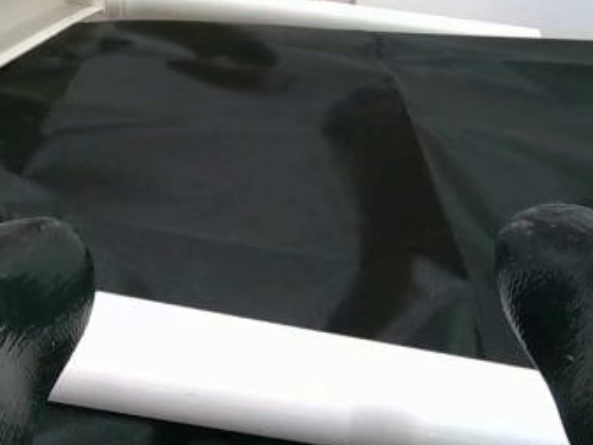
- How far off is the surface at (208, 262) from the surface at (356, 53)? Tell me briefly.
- 0.270 m or so.
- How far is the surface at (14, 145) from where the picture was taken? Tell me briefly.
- About 0.358 m.
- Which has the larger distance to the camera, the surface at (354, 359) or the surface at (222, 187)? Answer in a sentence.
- I'd go with the surface at (222, 187).
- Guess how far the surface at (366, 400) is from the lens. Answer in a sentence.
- It's about 0.188 m away.
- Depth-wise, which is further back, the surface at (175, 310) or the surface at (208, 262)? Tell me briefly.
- Looks like the surface at (208, 262).
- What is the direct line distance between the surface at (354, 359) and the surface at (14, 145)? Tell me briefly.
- 0.241 m or so.
